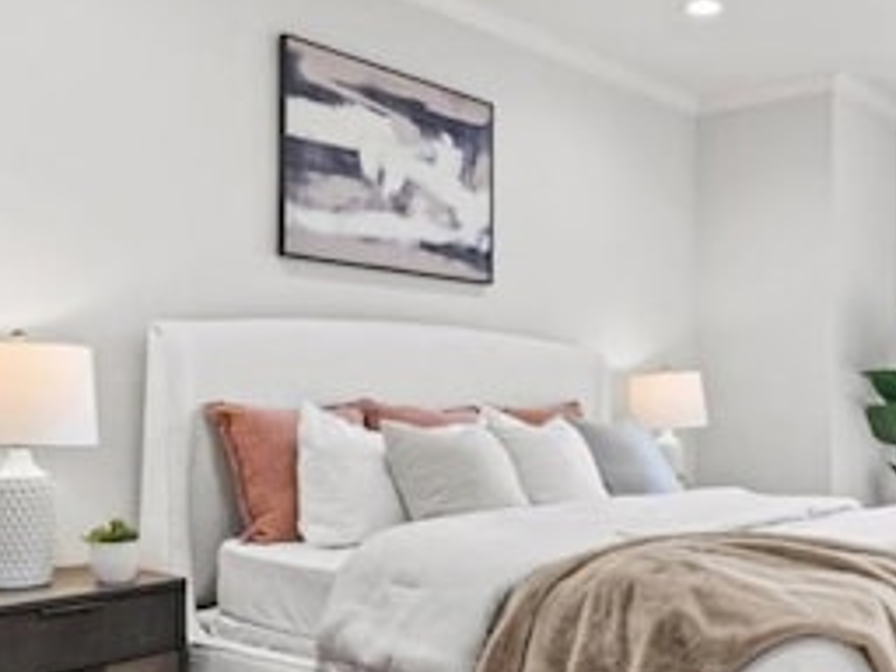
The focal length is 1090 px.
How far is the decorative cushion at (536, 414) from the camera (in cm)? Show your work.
Edge pixels: (501, 413), (581, 406)
Physical size ~ 32.0 cm
Apparent size = sqrt((581 - 501)**2 + (413 - 406)**2) = 80 px
Distance = focal length * physical size / apparent size = 1090 * 32.0 / 80 = 436.0 cm
